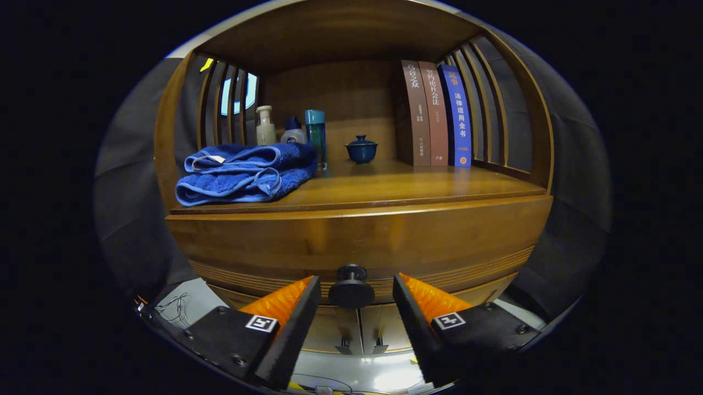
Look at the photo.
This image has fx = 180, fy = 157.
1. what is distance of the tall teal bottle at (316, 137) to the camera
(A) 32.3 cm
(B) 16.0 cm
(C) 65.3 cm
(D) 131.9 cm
(A)
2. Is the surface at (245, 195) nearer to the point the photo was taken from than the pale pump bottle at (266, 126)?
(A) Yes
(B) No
(A)
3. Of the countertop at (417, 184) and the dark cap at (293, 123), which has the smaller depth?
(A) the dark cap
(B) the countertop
(B)
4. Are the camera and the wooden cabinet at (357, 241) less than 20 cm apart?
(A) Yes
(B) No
(A)
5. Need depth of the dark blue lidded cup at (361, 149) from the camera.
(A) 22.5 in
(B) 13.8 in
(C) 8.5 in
(B)
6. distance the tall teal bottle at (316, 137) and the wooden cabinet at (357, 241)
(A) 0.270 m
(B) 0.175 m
(A)
